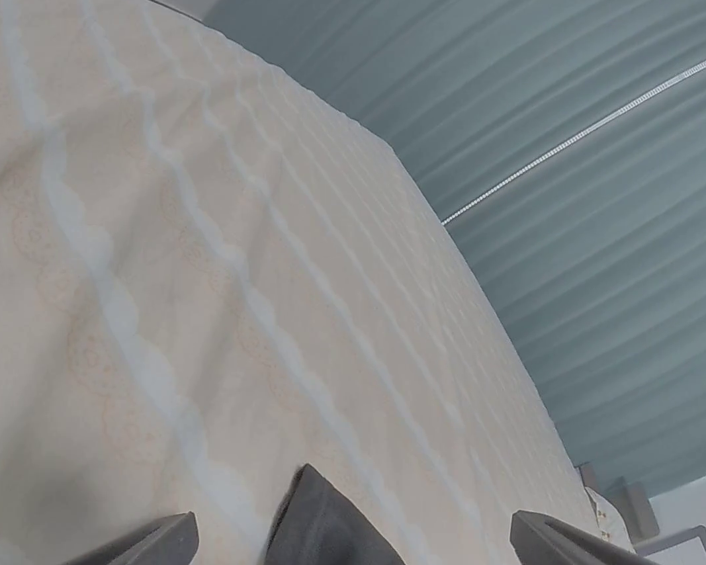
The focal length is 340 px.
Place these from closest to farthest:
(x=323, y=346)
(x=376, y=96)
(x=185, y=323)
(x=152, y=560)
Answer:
(x=152, y=560)
(x=185, y=323)
(x=323, y=346)
(x=376, y=96)

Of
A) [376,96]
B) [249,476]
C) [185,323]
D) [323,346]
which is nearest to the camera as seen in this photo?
[249,476]

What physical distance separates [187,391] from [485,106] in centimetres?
145.9

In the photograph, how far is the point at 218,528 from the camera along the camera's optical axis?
0.312 feet

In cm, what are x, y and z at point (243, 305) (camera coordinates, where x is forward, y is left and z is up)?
(17.4, 5.6, -1.1)

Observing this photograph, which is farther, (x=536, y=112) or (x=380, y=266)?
(x=536, y=112)

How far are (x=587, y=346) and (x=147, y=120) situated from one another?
153.5cm

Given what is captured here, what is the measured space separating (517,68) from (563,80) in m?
0.179

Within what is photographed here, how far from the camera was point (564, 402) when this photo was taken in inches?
50.60

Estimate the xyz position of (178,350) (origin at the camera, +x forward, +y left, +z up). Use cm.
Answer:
(12.8, 7.1, -2.6)

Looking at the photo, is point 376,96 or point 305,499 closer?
point 305,499

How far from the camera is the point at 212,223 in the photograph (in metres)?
0.192

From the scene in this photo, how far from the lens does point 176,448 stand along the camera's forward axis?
0.103 meters

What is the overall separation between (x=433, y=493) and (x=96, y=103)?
0.336 metres

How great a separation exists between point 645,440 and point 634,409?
20.7 centimetres

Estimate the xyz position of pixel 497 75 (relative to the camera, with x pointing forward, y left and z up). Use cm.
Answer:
(120.9, -54.9, 82.3)

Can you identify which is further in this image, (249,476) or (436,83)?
(436,83)

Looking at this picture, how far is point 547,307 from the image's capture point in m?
1.262

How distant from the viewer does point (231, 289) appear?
0.569 feet

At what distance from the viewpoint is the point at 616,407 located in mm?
1207

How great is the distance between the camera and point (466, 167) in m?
1.305

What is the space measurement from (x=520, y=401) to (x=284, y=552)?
2.359 ft

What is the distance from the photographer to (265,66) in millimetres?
505
